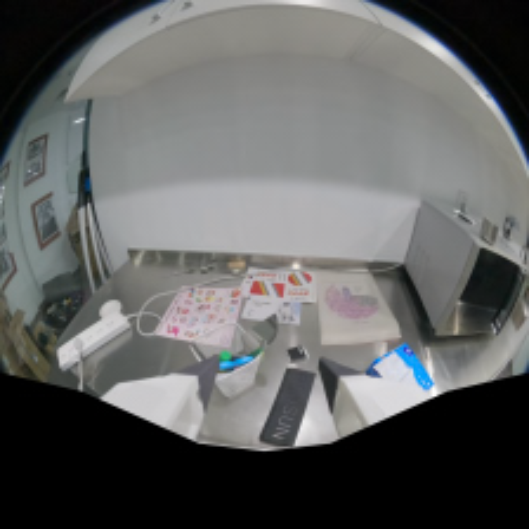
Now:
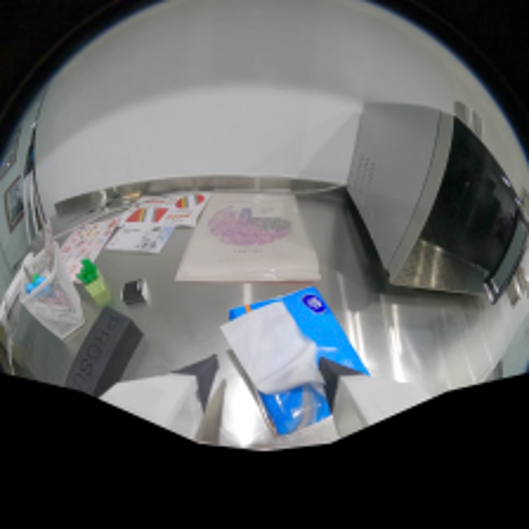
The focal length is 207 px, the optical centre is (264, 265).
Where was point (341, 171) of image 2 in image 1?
[401, 253]
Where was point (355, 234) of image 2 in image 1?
[413, 303]
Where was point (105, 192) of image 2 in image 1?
[203, 255]
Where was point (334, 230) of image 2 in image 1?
[401, 302]
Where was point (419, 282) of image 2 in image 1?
[450, 331]
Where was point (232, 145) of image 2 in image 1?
[330, 234]
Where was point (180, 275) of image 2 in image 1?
[324, 340]
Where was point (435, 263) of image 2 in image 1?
[460, 316]
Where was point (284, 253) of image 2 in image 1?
[380, 323]
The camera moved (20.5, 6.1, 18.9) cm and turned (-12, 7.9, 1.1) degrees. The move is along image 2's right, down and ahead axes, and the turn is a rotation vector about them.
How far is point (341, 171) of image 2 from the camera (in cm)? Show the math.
In image 1: (401, 253)
Lens distortion: too large to triangulate
Estimated depth ≈ 49.7 cm
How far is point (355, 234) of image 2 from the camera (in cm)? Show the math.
In image 1: (413, 303)
Lens distortion: too large to triangulate
Estimated depth ≈ 41.1 cm
